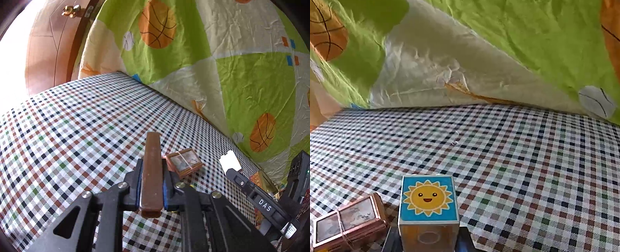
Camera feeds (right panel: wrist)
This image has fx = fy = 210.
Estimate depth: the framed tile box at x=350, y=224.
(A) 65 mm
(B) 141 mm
B
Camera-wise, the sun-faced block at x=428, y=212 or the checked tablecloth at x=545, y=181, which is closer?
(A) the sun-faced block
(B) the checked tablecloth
A
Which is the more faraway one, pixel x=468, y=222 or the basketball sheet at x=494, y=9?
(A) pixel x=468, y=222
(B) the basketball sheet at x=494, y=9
B
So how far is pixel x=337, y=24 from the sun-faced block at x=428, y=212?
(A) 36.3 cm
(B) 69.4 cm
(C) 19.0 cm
A
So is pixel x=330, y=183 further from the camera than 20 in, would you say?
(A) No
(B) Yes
A
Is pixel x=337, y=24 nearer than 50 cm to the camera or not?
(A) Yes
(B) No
A
